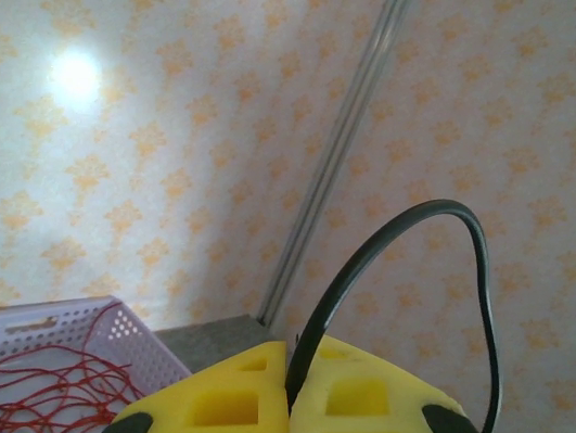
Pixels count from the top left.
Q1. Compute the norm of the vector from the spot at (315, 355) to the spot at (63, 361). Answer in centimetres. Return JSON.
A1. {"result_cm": 66.0}

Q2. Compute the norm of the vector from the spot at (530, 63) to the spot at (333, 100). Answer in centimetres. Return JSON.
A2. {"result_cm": 35.4}

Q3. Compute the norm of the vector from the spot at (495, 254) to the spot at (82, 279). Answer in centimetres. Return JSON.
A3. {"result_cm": 66.4}

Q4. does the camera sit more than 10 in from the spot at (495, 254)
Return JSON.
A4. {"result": true}

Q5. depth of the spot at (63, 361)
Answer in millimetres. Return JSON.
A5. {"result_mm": 622}

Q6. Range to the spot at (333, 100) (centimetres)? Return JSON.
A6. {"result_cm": 85.5}

